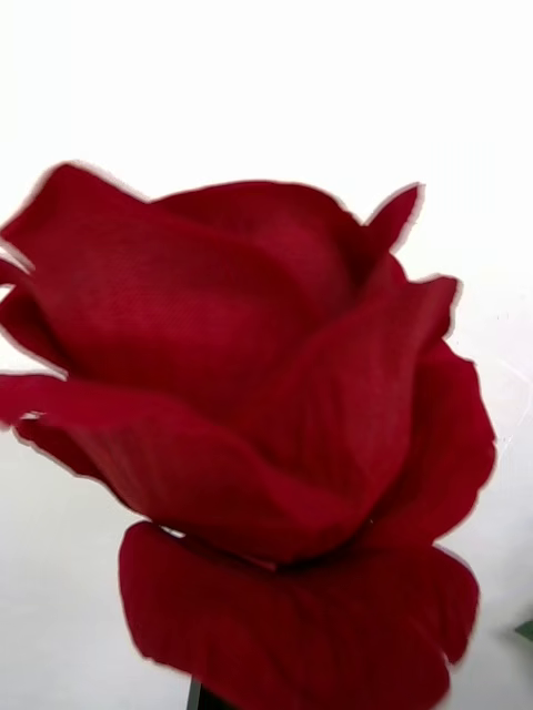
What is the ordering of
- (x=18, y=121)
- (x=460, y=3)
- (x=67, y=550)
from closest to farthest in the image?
(x=67, y=550)
(x=18, y=121)
(x=460, y=3)

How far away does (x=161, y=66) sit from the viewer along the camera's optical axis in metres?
0.208

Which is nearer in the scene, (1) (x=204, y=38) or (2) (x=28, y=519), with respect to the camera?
(2) (x=28, y=519)

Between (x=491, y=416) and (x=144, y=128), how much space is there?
205mm

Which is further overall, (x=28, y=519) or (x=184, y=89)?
(x=184, y=89)

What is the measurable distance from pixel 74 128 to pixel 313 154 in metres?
0.111

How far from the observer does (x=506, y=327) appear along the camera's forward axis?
19.8 centimetres

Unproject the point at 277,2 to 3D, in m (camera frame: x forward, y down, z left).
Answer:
(0.220, -0.181, -0.007)

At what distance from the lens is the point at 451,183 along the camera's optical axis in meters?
0.210

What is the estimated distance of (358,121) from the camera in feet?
0.694

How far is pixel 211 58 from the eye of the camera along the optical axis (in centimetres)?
21.1

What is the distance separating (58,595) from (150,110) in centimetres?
21.1

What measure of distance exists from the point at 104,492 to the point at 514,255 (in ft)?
0.693

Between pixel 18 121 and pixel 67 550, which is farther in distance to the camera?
pixel 18 121

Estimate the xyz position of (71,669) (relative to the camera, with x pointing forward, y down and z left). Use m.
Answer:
(0.159, 0.116, 0.071)

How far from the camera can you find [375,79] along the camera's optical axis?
0.217 metres

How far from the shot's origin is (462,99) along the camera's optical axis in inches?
8.63

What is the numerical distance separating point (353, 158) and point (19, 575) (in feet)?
0.748

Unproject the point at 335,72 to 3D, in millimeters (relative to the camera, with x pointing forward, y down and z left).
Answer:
(216, -142, -36)

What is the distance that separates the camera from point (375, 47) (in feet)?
0.724

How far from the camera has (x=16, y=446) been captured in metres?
0.171

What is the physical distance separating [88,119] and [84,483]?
16.3 centimetres

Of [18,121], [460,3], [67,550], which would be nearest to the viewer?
[67,550]
